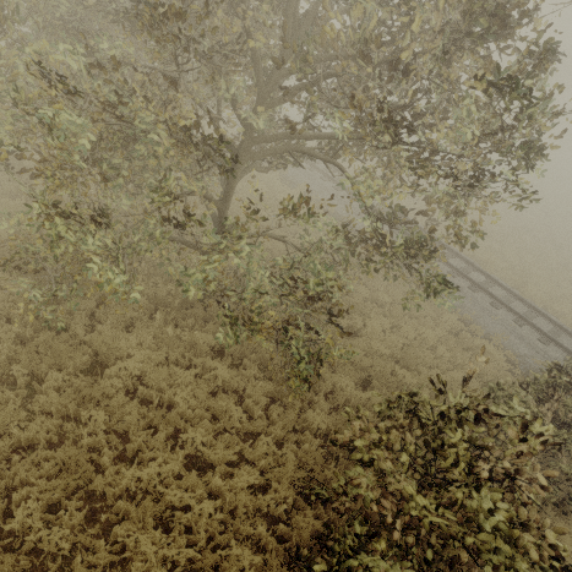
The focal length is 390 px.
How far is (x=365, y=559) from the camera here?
4.52 metres

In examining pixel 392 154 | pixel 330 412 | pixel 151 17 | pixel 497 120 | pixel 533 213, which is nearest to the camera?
pixel 151 17

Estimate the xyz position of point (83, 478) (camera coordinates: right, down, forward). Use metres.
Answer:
(-3.26, 3.11, 5.89)

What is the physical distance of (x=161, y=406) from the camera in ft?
25.0

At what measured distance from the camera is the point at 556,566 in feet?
16.5

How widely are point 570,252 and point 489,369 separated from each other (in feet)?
65.3

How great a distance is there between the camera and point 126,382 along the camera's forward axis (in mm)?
7549

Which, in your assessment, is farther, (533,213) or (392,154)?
(533,213)

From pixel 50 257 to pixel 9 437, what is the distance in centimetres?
324

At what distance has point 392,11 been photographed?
597 centimetres

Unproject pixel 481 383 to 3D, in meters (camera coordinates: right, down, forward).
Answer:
(5.86, 3.01, 11.92)

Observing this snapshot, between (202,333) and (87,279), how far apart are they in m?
2.94

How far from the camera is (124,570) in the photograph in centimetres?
525

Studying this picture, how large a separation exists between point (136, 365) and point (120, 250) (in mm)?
2769

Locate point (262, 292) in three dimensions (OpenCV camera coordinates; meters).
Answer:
(-0.37, 0.12, 6.00)

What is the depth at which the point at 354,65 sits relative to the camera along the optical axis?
250 inches

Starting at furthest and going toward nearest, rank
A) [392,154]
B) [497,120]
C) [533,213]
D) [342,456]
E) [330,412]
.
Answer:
[533,213], [330,412], [342,456], [392,154], [497,120]

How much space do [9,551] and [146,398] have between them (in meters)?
3.20

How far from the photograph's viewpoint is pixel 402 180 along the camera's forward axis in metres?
7.28

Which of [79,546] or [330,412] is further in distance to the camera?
[330,412]

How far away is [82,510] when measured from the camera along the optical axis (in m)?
5.67

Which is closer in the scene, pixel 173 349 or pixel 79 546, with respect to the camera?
pixel 79 546

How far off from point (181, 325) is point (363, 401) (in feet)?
15.3
